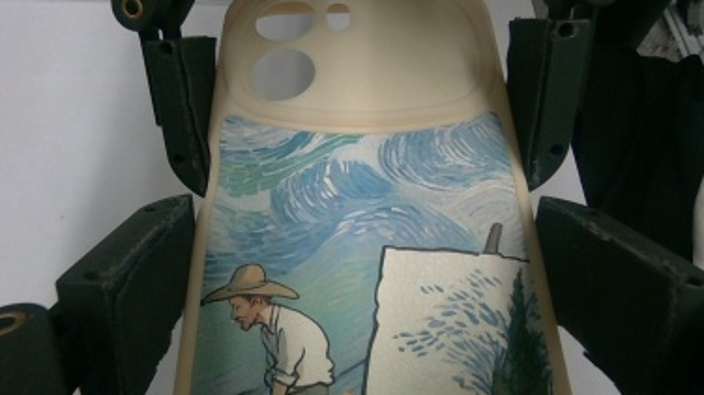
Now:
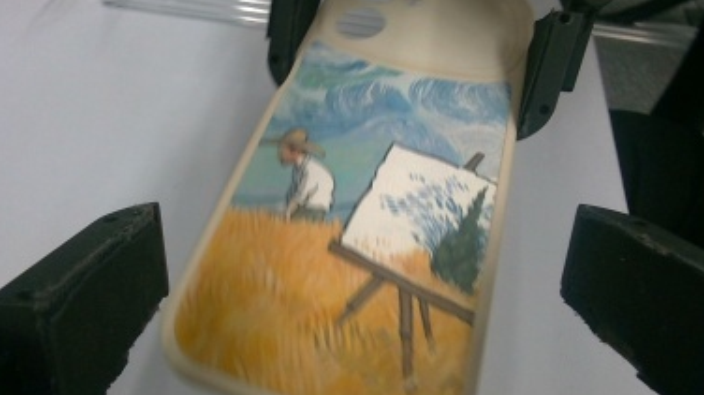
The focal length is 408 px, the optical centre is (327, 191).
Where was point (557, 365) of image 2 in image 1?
hidden
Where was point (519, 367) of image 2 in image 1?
hidden
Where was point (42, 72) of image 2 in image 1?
out of view
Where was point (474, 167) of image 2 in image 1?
moved
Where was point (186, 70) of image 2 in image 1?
[63, 70]
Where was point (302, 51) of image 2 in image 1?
moved
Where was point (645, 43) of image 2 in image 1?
out of view
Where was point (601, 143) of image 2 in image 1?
hidden
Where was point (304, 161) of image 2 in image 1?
moved
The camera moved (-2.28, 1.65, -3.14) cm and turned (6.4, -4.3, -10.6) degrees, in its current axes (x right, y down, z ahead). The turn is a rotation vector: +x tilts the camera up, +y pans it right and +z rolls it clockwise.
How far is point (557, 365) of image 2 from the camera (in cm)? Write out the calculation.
In image 1: hidden, so can't triangulate
Depth ≈ 19.6 cm
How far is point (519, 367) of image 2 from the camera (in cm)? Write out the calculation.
In image 1: hidden, so can't triangulate
Depth ≈ 19.5 cm
